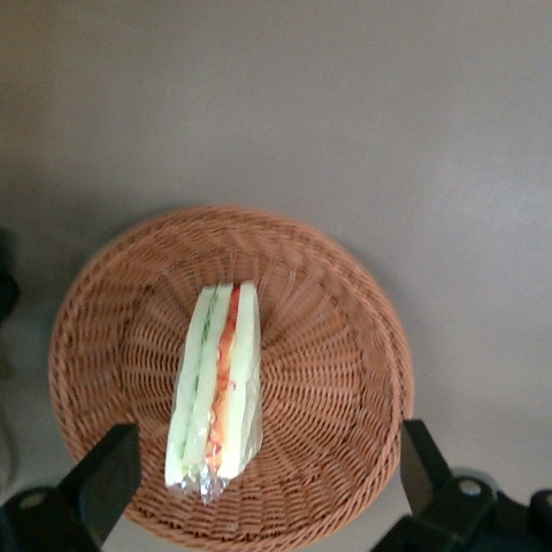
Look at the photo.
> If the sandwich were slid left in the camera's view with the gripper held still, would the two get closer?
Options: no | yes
no
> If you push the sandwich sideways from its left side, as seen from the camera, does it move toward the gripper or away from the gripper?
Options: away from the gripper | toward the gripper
toward the gripper
